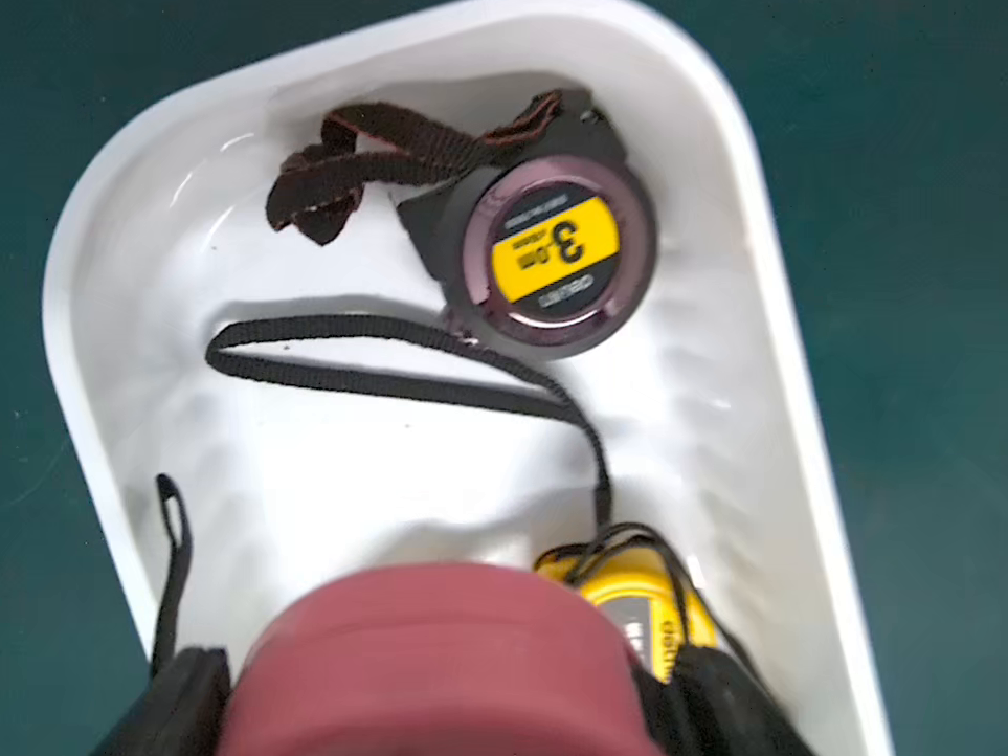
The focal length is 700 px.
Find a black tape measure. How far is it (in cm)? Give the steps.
Location: (536, 237)
Edges: (340, 108), (648, 285)
Size in pixels = √((648 - 340)² + (285 - 108)²) = 355 px
Physical size ≈ 9.1 cm
Distance from the camera = focal length · physical size / size in pixels = 700 · 9.1 / 355 = 17.9 cm
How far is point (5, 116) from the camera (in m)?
0.205
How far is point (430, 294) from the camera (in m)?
0.219
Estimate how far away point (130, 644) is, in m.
0.223
